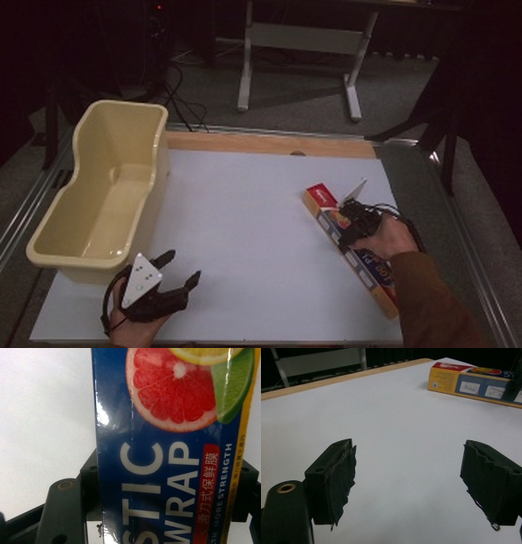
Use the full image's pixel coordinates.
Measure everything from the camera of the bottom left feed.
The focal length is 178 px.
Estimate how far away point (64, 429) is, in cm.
11.7
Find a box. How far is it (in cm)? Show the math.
Pixel: (174, 449)
Opposite edges: (97, 445), (243, 445)
Apparent size = 243 − 97 = 146 px
True size ≈ 4.5 cm
Distance = focal length × true size / apparent size = 178 × 4.5 / 146 = 5.5 cm
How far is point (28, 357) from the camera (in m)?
0.104
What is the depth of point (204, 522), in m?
0.061
